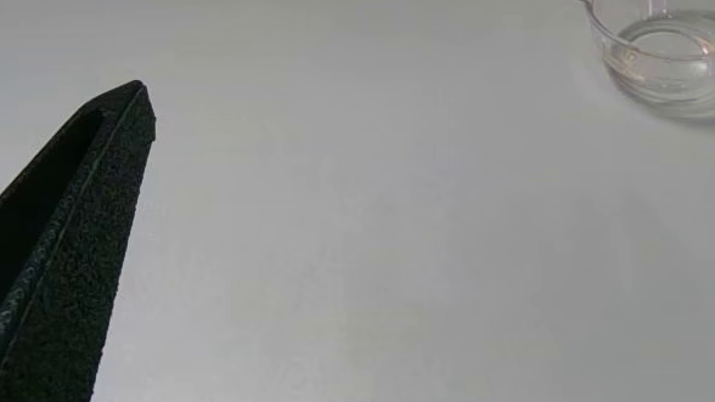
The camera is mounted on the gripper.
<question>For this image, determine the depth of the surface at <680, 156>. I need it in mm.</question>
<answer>about 350 millimeters</answer>
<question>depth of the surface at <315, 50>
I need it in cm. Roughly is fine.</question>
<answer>about 43 centimeters</answer>
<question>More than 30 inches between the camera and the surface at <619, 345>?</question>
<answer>no</answer>
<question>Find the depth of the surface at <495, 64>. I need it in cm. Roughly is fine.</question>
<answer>about 40 centimeters</answer>
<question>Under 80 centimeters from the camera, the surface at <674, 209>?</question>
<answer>yes</answer>
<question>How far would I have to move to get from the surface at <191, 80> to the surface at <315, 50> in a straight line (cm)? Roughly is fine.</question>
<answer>about 7 centimeters</answer>
